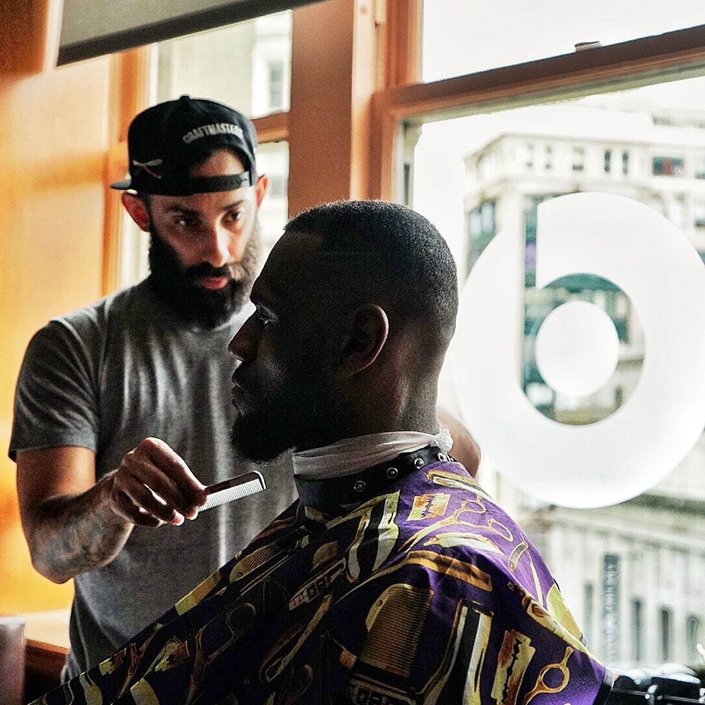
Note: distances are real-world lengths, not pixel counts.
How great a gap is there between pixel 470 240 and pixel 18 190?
5.25 ft

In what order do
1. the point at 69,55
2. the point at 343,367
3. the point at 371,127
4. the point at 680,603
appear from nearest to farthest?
1. the point at 343,367
2. the point at 680,603
3. the point at 371,127
4. the point at 69,55

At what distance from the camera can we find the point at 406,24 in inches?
94.1

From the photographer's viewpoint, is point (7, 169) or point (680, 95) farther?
point (7, 169)

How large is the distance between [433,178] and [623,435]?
826 millimetres

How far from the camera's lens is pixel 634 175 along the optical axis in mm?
1939

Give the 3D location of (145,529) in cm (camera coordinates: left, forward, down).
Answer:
(41, 191, 35)

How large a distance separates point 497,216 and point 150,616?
3.69 feet

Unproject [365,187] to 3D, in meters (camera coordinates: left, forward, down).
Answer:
(-0.03, 2.35, -0.41)

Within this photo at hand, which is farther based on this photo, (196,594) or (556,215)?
(556,215)

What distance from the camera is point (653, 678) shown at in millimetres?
1067

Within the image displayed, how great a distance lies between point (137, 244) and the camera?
337 cm

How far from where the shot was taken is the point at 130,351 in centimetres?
198

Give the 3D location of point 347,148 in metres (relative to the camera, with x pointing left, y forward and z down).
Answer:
(0.01, 2.32, -0.50)

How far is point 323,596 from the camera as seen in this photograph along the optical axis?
105cm

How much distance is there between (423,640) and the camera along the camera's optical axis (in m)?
0.91

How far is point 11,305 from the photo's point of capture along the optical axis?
3.07 m

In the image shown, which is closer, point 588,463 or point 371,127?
point 588,463

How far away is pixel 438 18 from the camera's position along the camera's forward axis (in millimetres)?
2369

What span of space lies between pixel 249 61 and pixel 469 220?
108 centimetres

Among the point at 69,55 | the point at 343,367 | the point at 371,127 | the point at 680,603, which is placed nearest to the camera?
the point at 343,367

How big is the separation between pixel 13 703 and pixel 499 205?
5.99 feet

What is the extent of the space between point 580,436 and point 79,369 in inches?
40.2
